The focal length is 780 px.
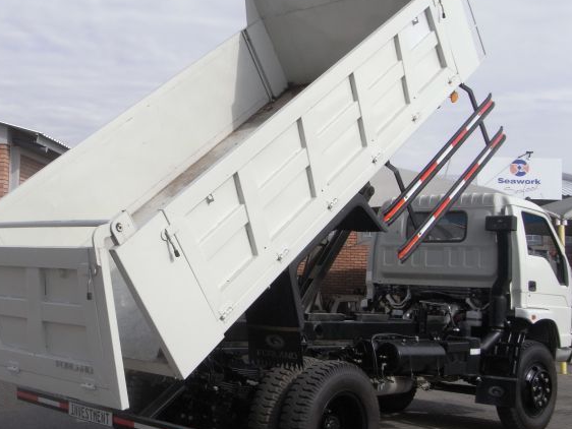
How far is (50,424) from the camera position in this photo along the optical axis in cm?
764

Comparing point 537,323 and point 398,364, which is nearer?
point 398,364

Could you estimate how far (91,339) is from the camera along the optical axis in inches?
172

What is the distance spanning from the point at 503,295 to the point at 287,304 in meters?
3.05

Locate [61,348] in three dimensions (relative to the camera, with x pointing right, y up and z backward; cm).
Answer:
(-136, -81, -464)

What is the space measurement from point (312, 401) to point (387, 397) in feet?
12.0

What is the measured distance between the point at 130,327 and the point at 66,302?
0.66 m

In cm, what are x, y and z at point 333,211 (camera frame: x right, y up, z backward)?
(34, 2, -555)

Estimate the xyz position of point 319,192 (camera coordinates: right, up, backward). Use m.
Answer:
(0.23, 0.15, -5.47)

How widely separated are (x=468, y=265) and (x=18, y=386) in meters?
4.68

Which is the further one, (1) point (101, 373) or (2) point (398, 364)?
(2) point (398, 364)

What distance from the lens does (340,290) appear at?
62.7ft

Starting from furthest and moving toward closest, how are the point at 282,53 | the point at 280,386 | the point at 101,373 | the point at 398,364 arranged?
the point at 282,53 > the point at 398,364 > the point at 280,386 > the point at 101,373

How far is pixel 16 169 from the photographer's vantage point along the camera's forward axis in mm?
12890

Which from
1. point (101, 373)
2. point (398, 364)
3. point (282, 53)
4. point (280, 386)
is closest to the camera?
point (101, 373)

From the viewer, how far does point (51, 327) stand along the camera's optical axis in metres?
4.69

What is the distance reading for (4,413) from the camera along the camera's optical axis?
320 inches

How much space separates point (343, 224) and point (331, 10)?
102 inches

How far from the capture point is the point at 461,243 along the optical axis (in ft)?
26.8

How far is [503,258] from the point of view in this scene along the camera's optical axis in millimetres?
7801

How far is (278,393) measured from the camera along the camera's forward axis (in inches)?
207

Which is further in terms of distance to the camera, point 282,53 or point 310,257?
point 282,53

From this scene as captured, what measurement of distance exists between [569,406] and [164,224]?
24.0 ft
